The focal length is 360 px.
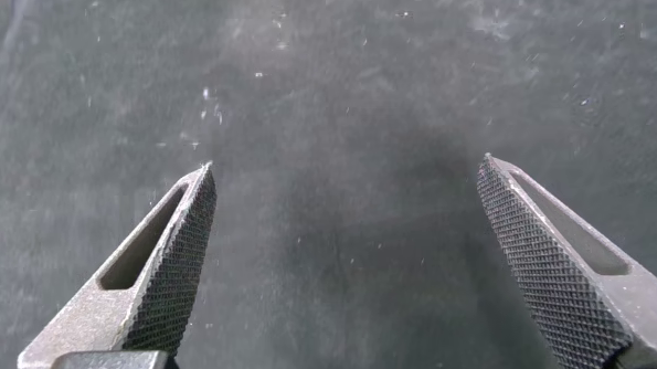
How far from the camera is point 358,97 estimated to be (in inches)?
9.87

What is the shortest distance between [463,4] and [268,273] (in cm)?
25.5

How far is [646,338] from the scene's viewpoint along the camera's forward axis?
0.063 m

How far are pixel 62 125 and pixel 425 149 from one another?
0.261 meters

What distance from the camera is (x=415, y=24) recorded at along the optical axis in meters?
0.281

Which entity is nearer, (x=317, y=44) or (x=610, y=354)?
(x=610, y=354)

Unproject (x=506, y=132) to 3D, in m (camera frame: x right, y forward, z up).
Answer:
(0.113, 0.230, 0.033)

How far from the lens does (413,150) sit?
22.7 centimetres

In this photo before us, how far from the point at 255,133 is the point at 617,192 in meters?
0.224

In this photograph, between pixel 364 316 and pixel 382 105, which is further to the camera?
pixel 382 105

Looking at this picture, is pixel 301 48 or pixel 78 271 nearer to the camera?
pixel 78 271

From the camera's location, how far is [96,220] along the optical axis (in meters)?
0.225

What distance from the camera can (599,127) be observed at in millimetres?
229

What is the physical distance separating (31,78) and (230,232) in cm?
22.5

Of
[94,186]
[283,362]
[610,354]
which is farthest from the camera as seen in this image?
[94,186]

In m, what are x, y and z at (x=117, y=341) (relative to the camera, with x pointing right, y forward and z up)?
(-0.039, 0.064, -0.029)

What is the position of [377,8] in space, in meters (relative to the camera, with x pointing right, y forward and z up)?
(0.040, 0.292, 0.144)

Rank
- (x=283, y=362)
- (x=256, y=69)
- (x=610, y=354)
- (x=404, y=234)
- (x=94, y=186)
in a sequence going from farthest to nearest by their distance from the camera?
(x=256, y=69), (x=94, y=186), (x=404, y=234), (x=283, y=362), (x=610, y=354)

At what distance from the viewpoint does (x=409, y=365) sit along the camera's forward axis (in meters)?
0.176

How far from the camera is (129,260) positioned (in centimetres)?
8.2

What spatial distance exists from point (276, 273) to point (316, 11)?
0.711 ft

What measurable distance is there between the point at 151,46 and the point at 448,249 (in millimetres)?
272

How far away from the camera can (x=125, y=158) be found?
24.2 centimetres
